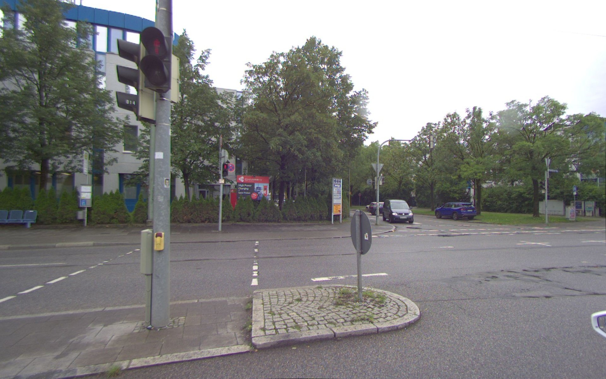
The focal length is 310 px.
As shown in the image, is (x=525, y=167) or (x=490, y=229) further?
(x=525, y=167)

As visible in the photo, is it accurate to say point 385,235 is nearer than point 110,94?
No

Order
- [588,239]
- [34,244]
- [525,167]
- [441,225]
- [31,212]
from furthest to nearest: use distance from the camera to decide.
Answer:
[525,167]
[441,225]
[31,212]
[588,239]
[34,244]

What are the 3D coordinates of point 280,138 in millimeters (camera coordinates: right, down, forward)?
(-1422, -2913, 17751)

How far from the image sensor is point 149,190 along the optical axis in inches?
140

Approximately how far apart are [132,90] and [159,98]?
284 mm

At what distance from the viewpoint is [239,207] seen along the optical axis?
17682 mm

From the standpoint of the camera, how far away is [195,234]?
13.1m

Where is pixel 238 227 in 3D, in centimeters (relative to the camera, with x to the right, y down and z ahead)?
(-335, 172, 1569)

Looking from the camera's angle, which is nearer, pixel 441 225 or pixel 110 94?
pixel 110 94

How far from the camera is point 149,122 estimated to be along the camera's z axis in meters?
3.57

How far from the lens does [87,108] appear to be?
14.8 metres

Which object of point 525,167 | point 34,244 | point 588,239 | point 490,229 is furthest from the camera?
point 525,167

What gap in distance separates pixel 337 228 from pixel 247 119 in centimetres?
722

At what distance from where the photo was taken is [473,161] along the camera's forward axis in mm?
28884

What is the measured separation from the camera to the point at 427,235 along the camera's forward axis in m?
13.9

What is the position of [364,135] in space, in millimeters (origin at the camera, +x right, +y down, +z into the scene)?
(4823, -4383, 25317)

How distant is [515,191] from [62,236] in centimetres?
4466

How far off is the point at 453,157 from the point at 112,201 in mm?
32796

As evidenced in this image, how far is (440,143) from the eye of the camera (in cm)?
3176

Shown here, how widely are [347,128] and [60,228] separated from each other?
743 inches

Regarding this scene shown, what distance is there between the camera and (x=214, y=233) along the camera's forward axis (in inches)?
523

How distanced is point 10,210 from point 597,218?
1572 inches
